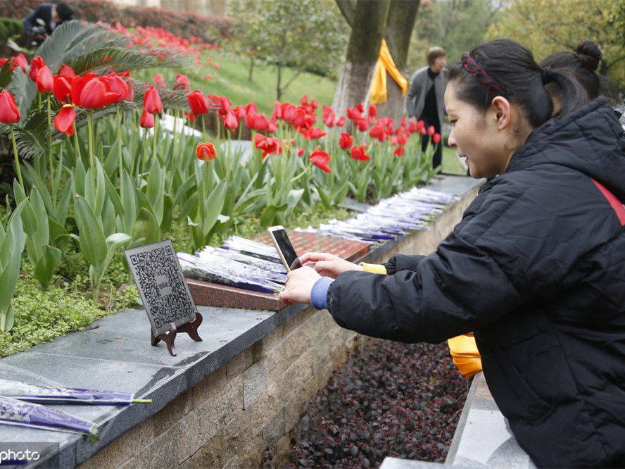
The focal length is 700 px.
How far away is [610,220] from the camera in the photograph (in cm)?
167

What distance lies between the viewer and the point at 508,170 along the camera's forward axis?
1815mm

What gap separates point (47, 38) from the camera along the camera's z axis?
481 centimetres

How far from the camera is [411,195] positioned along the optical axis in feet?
22.4

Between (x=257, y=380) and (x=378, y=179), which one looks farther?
(x=378, y=179)

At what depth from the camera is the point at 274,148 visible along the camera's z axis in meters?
4.42

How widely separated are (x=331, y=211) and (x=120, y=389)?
370cm

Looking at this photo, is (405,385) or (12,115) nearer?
(12,115)

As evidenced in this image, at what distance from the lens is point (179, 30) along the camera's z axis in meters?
22.8

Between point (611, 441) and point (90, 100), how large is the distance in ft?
7.77

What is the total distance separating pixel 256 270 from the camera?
3311mm

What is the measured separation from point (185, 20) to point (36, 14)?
532 inches

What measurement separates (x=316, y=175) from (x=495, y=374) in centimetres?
434

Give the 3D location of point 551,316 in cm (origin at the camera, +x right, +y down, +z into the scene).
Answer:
(58, 20, 170)

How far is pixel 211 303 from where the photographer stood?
3.13 metres

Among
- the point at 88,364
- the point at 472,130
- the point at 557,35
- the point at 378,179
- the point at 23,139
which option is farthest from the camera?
the point at 557,35

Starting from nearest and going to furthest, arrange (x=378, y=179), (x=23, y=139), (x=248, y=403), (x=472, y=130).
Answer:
(x=472, y=130) < (x=248, y=403) < (x=23, y=139) < (x=378, y=179)

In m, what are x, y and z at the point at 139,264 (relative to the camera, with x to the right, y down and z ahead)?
(-0.58, 0.10, 2.35)

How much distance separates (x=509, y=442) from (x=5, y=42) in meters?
15.2

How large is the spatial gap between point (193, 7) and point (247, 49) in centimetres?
1600

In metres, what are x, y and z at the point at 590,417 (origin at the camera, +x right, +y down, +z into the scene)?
(0.64, 0.42, 1.62)

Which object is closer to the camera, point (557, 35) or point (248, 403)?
point (248, 403)

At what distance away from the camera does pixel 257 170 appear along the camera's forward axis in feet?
16.8
